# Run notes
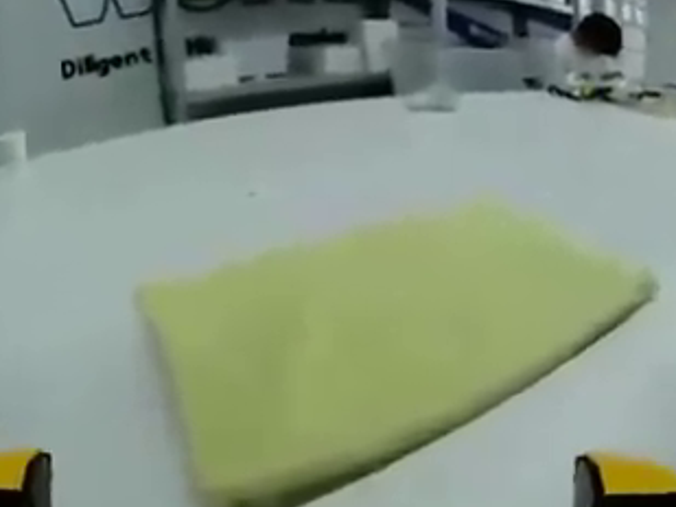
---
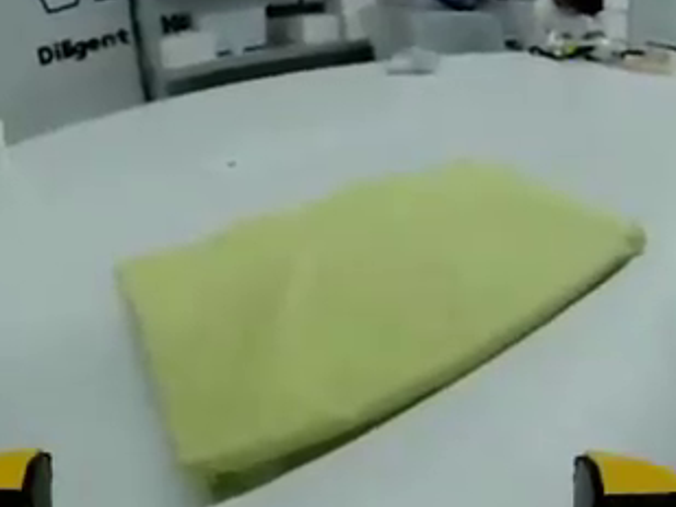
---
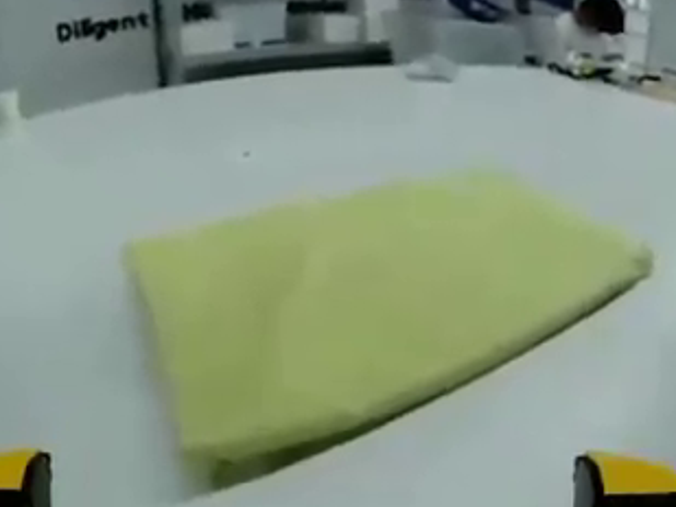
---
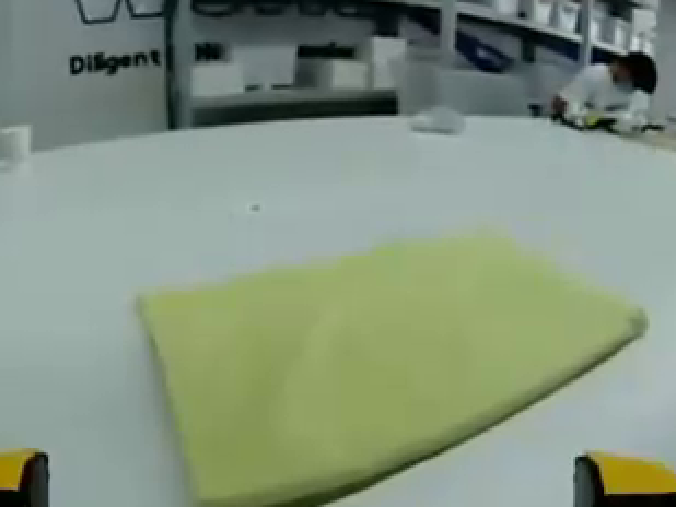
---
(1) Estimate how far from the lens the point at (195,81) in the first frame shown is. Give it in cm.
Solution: 202.4
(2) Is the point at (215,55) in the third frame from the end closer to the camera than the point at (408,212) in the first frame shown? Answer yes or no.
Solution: no
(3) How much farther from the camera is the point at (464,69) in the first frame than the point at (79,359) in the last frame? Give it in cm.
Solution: 120.2
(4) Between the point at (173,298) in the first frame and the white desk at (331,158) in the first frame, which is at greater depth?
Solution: white desk at (331,158) in the first frame
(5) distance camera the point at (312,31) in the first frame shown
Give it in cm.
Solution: 273.6
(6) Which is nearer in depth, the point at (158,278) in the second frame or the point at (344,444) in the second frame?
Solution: point at (344,444) in the second frame
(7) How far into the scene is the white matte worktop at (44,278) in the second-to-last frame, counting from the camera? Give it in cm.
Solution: 30.2
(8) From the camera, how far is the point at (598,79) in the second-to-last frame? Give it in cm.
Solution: 133.7
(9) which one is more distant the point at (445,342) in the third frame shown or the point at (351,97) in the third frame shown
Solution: point at (351,97) in the third frame shown
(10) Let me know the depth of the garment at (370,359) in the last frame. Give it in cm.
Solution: 28.9
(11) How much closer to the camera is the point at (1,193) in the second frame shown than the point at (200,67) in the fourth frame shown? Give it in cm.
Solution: 144.9
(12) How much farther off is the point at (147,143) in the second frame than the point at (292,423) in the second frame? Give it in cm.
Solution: 47.1
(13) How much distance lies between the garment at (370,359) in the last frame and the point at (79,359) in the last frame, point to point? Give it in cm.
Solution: 19.8
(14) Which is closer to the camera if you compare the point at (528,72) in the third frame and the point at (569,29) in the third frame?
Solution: point at (528,72) in the third frame
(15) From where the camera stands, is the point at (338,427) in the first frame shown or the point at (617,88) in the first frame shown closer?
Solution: point at (338,427) in the first frame shown
